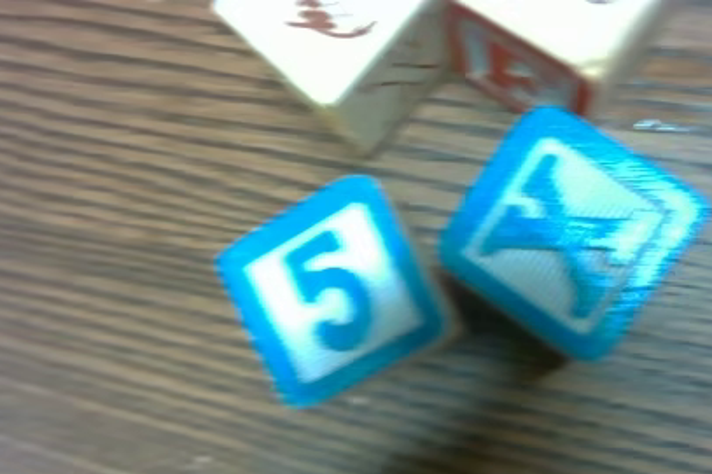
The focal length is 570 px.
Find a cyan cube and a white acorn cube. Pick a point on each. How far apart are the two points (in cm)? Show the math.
Cyan cube: at (578, 219), depth ≈ 8.6 cm
White acorn cube: at (357, 51), depth ≈ 9.4 cm
Difference across the image ≈ 4.5 cm
Depth difference = 9.4 - 8.6 = 0.8 cm
Distance = sqrt(difference across the image^2 + depth difference^2) = sqrt(4.5^2 + 0.8^2) = 4.6 cm
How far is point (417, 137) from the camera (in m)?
0.122
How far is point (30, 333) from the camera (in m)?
0.139
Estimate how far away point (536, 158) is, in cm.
8.7
